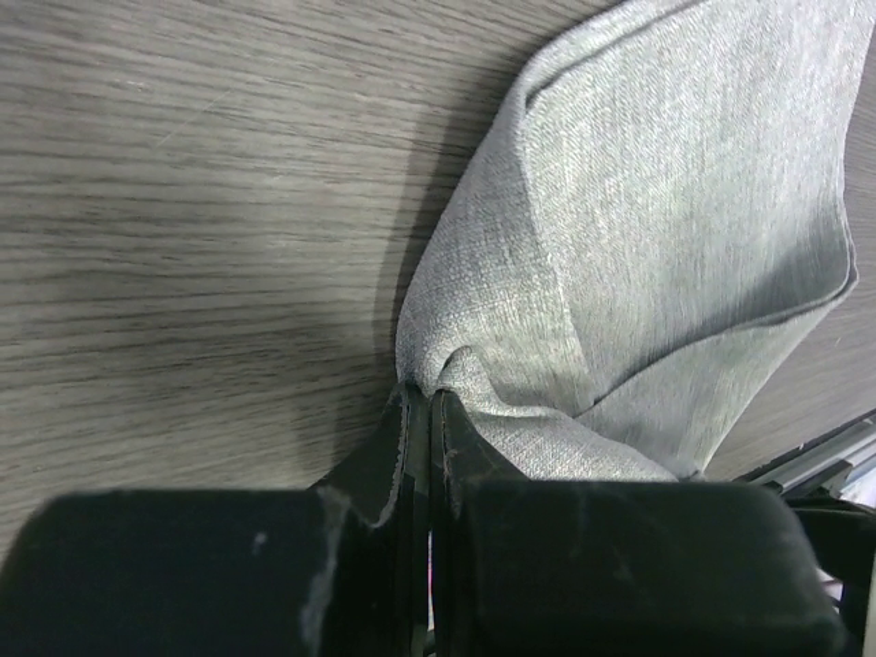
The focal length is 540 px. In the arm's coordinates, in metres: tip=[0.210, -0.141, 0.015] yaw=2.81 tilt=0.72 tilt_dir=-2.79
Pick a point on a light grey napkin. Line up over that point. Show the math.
Light grey napkin: pixel (639, 245)
Spot straight below the gripper: (417, 389)
Error right in the picture ≈ 0.091 m
Error up in the picture ≈ 0.028 m
Picture right, in the arm's axes = (cos(yaw), sin(yaw)) = (cos(2.81), sin(2.81)) = (-0.946, 0.326)
Picture up, in the arm's axes = (-sin(yaw), cos(yaw)) = (-0.326, -0.946)
Move = error right * picture right + error up * picture up = 0.091 * (-0.946, 0.326) + 0.028 * (-0.326, -0.946) = (-0.095, 0.003) m
Target = tip + move = (0.210, -0.141) + (-0.095, 0.003) = (0.115, -0.138) m
Length of the move = sqrt((-0.095)^2 + 0.003^2) = 0.095 m
Already lined up (within 0.02 m)? 0.095 >= 0.02, so no
